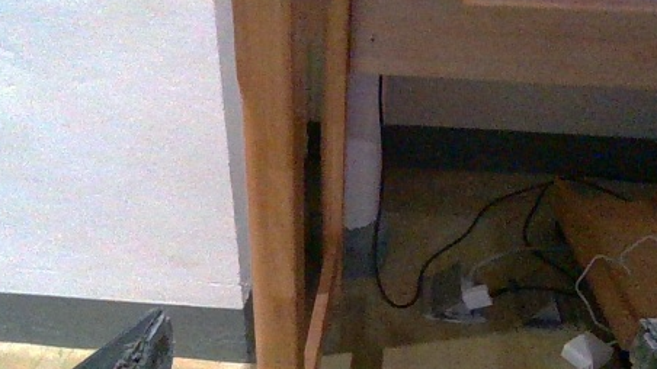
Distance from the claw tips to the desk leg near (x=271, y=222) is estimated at 0.330 m.
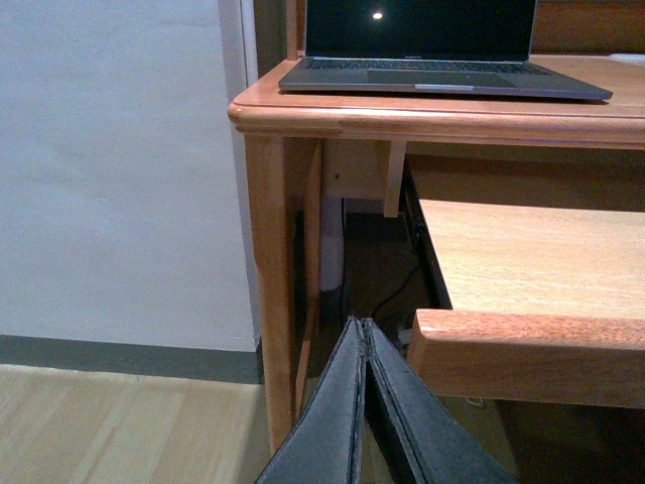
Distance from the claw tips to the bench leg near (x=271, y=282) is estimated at 0.347 m.
